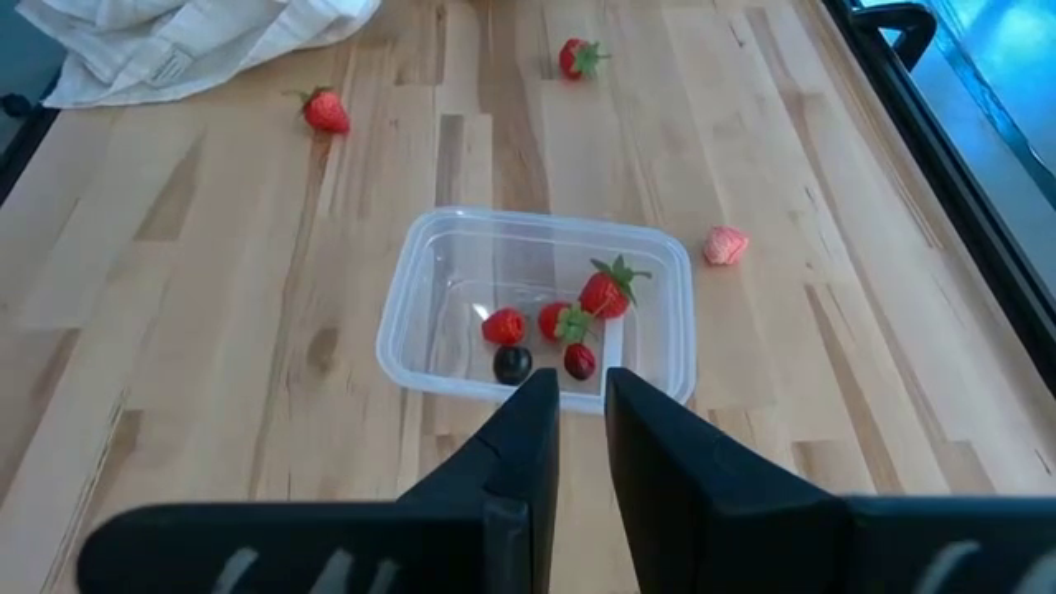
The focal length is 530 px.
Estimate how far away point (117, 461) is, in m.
0.296
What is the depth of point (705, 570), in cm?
5.9
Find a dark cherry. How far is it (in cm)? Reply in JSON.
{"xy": [512, 365], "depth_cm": 32.5}
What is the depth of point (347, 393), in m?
0.323
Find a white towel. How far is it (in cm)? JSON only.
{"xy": [155, 48], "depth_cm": 43.1}
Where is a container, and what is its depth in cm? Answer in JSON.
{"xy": [489, 261], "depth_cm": 37.7}
